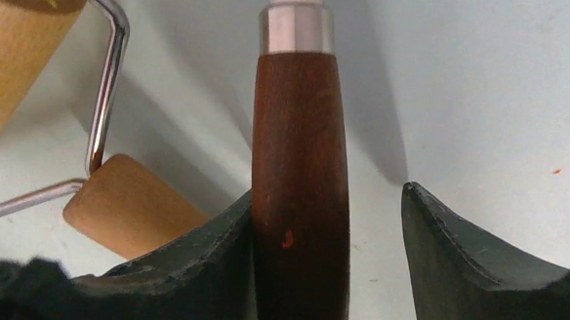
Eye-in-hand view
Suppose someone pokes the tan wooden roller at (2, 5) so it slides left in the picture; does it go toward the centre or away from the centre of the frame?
away from the centre
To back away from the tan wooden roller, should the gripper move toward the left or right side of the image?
right
